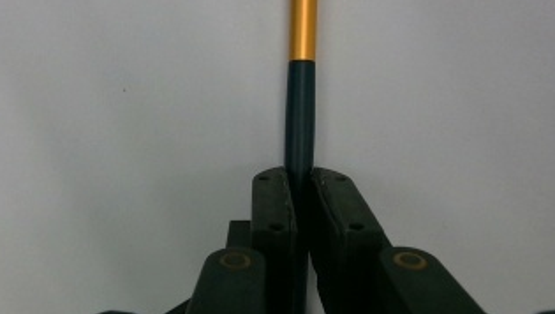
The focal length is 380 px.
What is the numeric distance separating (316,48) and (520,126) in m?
0.061

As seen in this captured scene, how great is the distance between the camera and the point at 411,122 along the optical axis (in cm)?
10.8

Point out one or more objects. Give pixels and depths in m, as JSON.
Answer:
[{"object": "brush", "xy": [300, 71], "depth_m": 0.100}]

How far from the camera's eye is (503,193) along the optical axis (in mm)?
109

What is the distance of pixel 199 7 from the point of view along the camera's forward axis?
10.8cm

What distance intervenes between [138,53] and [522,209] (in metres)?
0.116

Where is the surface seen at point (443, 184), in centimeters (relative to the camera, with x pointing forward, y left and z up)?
(10.8, -4.6, -0.8)

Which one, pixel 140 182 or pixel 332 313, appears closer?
pixel 332 313

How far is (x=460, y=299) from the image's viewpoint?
2.38 inches

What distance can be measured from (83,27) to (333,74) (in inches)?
2.79

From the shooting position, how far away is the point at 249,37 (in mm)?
108

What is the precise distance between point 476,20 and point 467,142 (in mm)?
34

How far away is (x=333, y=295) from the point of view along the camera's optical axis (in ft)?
0.252

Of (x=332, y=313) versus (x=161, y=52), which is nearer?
(x=332, y=313)

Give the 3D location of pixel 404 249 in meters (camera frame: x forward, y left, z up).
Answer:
(0.074, -0.025, -0.018)

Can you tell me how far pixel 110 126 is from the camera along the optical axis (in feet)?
0.348

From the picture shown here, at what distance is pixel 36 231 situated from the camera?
0.105 meters
